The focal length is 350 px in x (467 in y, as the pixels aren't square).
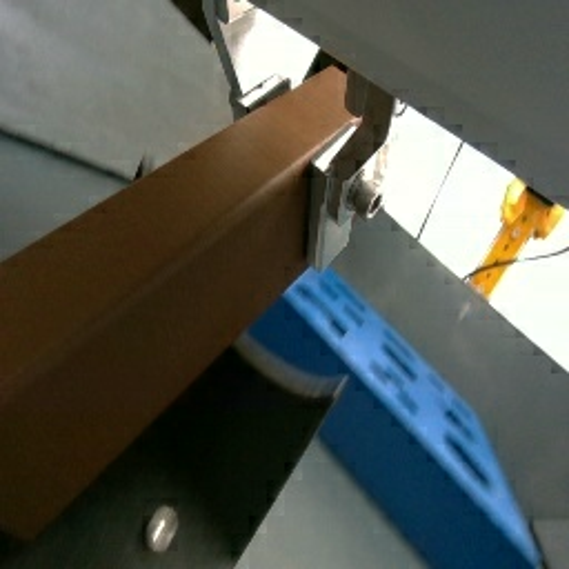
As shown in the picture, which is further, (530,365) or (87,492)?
(530,365)

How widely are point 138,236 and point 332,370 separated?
0.599 feet

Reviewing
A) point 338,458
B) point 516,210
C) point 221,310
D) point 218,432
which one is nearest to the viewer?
point 221,310

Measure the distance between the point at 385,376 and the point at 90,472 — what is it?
0.23m

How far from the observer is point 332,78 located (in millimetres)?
140

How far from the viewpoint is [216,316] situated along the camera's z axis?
10.9cm

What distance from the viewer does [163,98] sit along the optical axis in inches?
16.51

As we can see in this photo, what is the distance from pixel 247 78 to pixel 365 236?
1.455 feet

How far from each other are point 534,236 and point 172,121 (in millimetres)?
538

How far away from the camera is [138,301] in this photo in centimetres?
8.3

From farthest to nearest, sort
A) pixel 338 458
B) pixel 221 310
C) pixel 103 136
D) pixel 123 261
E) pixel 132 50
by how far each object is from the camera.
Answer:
1. pixel 132 50
2. pixel 103 136
3. pixel 338 458
4. pixel 221 310
5. pixel 123 261

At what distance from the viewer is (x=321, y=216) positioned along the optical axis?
0.12 meters

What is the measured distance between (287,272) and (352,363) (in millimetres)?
131

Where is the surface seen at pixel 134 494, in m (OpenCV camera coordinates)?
(-0.053, 0.058, 0.127)

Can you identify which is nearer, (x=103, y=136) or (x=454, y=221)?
(x=103, y=136)

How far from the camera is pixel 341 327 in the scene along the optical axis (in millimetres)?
302

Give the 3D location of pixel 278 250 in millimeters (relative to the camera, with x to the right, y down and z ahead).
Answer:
(0, -9, 120)

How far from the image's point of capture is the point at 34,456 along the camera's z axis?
80 millimetres

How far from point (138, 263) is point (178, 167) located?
3.1 cm

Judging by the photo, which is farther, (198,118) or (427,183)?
(427,183)

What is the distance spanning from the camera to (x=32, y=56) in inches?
11.22

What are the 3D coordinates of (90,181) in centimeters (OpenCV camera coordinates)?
(-16.8, -7.0, 30.9)

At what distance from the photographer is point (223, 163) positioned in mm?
109
